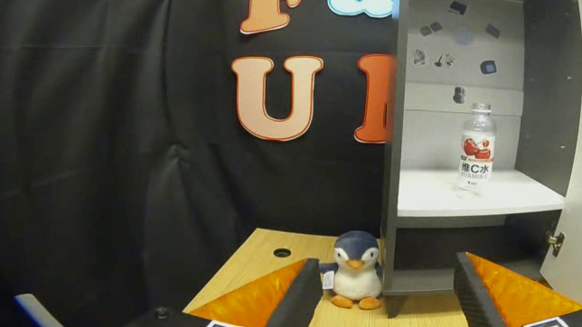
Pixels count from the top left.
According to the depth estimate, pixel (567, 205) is 13.7 in from the camera.
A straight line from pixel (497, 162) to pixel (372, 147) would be 15.2 in long.
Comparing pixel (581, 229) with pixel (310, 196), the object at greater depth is pixel (310, 196).
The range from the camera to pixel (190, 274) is 41.7 in.
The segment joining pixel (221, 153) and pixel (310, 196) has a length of 14.8 in.
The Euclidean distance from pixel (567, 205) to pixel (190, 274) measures 48.7 in.
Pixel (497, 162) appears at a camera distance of 24.2 in.
